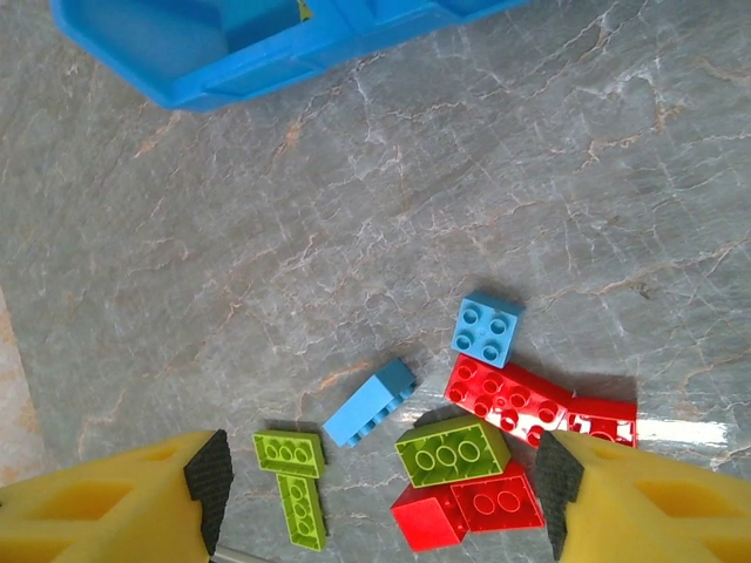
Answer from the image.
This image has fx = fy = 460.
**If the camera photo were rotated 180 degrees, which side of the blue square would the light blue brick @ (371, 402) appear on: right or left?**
Right.

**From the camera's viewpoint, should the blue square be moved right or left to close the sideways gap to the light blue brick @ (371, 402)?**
Left.

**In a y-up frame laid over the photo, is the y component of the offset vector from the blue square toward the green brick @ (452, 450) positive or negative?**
Negative.

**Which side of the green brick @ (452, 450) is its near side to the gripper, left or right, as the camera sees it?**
Left.

